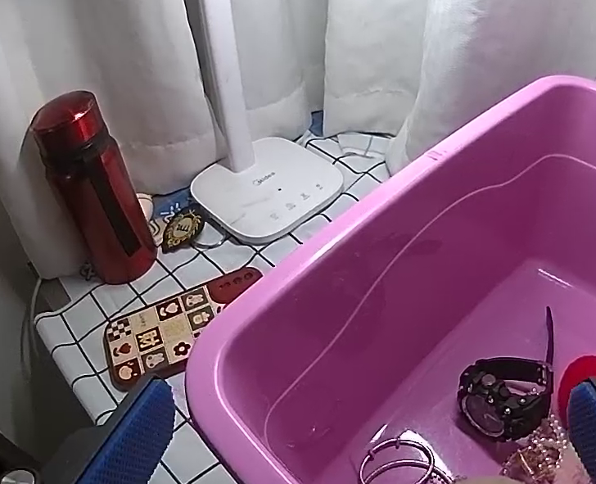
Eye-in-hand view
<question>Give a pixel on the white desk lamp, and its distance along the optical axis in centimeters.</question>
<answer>(266, 192), 54 centimetres</answer>
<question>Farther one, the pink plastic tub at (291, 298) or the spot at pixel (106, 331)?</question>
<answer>The spot at pixel (106, 331)</answer>
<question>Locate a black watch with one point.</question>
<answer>(499, 394)</answer>
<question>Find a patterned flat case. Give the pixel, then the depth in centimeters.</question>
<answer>(172, 335), 43 centimetres</answer>
